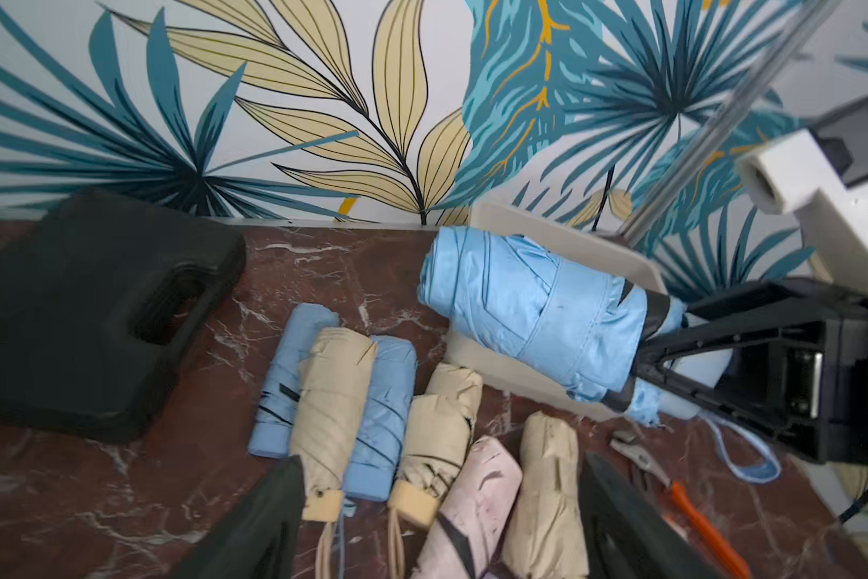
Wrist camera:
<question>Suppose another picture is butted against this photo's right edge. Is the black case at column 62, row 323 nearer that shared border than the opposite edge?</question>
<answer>no</answer>
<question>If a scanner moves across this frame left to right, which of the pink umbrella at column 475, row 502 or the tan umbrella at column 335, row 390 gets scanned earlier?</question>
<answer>the tan umbrella</answer>
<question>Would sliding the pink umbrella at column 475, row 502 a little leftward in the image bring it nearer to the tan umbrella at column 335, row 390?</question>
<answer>yes</answer>
